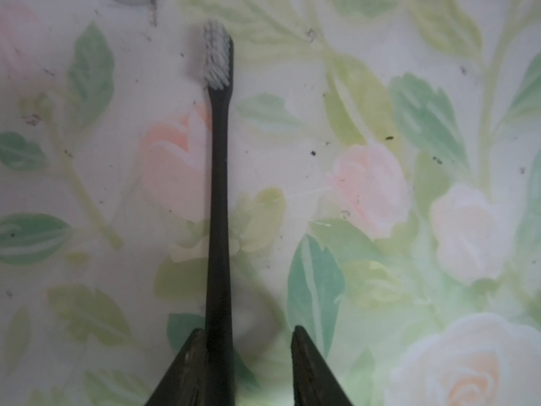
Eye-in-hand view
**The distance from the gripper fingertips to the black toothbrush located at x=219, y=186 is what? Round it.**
About 6 centimetres

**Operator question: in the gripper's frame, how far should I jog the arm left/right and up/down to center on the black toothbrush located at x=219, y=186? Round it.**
1 centimetre to the left / 5 centimetres up

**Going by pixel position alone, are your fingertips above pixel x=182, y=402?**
Yes

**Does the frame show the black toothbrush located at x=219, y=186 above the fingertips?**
Yes

